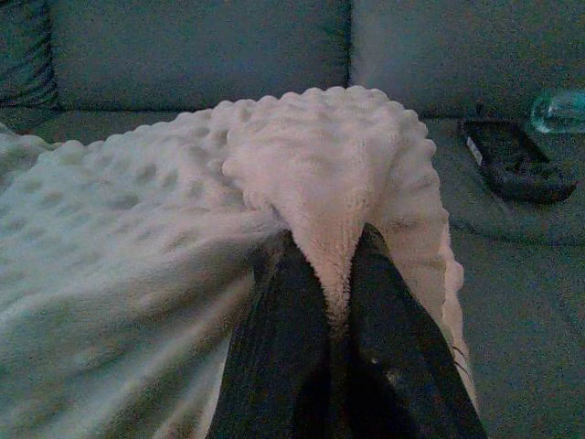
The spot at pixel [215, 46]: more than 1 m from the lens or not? no
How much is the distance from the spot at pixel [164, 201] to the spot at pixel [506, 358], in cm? 28.0 cm
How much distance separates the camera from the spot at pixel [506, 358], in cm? 27.9 cm
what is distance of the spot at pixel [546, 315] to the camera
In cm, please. 30.7 cm
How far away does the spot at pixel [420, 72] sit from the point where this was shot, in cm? 58.4 cm
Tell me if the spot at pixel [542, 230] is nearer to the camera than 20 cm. no
